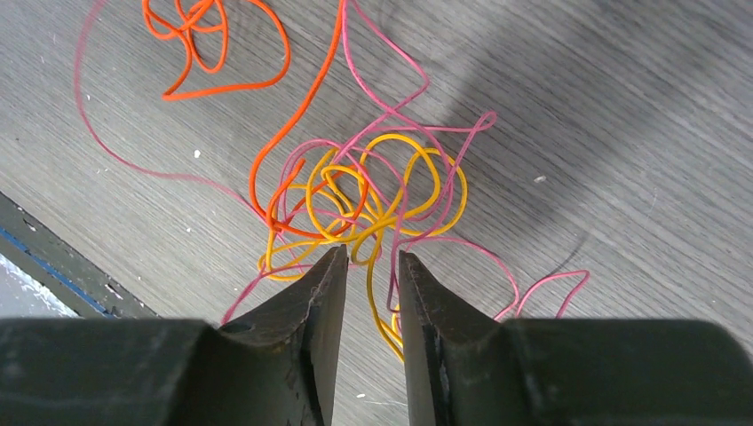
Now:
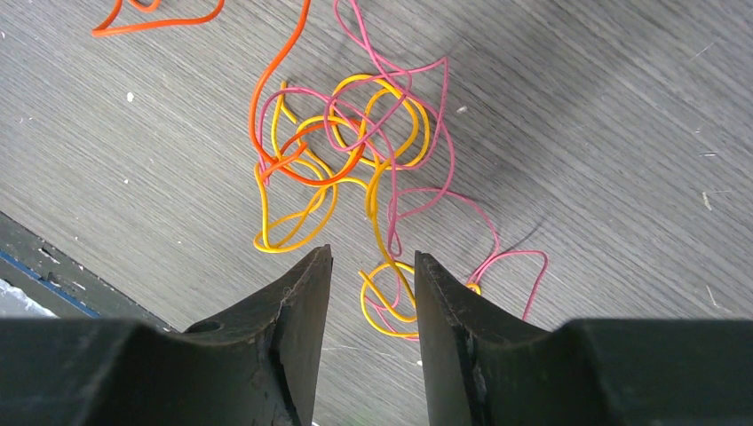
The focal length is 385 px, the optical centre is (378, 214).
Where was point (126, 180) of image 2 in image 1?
[188, 229]
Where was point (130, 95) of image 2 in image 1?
[197, 152]
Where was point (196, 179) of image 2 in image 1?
[256, 232]
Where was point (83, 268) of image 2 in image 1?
[143, 305]
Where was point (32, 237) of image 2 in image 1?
[100, 274]
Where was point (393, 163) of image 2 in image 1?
moved
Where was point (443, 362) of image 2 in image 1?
on the gripper
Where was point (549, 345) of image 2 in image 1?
on the gripper
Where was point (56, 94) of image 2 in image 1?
[130, 149]
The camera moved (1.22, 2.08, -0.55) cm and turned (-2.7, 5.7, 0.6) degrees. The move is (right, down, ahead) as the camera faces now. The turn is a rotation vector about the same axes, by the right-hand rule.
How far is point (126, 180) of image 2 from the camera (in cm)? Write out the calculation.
Same point in image 1: (188, 229)
Lens distortion: small
Without the rotation = (188, 229) rotated by (2.7, -5.7, -0.6) degrees = (138, 213)
Parallax in y = 213 − 180 = 33 px
Pixels from centre = 213 − 214 = -1 px
Depth = (focal length × move down − pixels from centre × move ahead) / parallax = (385 × 2.08 − (-1) × (-0.55)) / 33 = (800.8 − 0.55) / 33 = 800.25 / 33 = 24.2 cm
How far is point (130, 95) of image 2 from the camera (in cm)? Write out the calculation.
Same point in image 1: (197, 152)
Lens distortion: small
Without the rotation = (197, 152) rotated by (2.7, -5.7, -0.6) degrees = (145, 132)
Parallax in y = 132 − 95 = 37 px
Pixels from centre = 132 − 214 = -82 px
Depth = (focal length × move down − pixels from centre × move ahead) / parallax = (385 × 2.08 − (-82) × (-0.55)) / 37 = (800.8 − 45.1) / 37 = 755.7 / 37 = 20.4 cm
